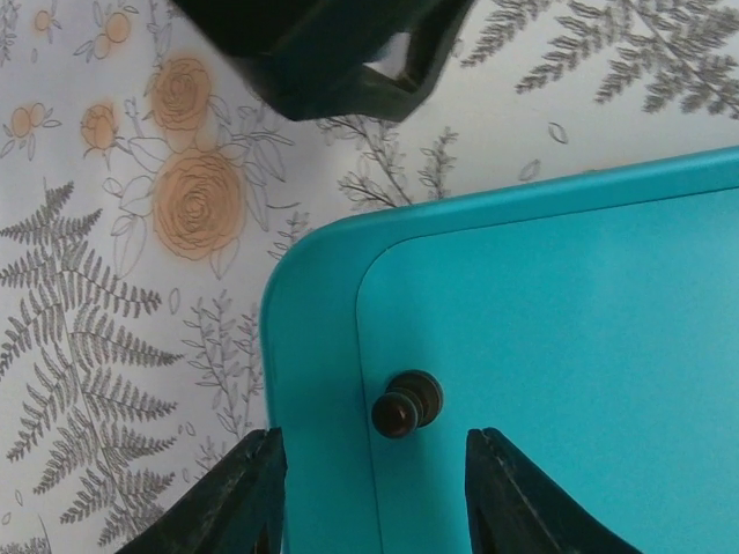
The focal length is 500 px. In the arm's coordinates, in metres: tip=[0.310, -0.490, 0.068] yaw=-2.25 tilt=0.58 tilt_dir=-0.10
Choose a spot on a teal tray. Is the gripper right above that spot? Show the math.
Teal tray: at (616, 304)
Where the gripper would land: (425, 411)
Offset right in the picture ≈ 0.048 m
Offset up in the picture ≈ 0.027 m
Picture right, in the arm's axes = (cos(yaw), sin(yaw)) = (cos(-2.25), sin(-2.25)) = (-0.628, -0.778)
Picture up, in the arm's axes = (-sin(yaw), cos(yaw)) = (0.778, -0.628)
Move = offset right × picture right + offset up × picture up = 0.048 × (-0.628, -0.778) + 0.027 × (0.778, -0.628) = (-0.009, -0.054) m
Goal = tip + move = (0.310, -0.490) + (-0.009, -0.054) = (0.301, -0.544) m
Distance to move = √((-0.009)² + (-0.054)²) = 0.055 m
Lined up (within 0.02 m)? 0.055 ≥ 0.02, so no
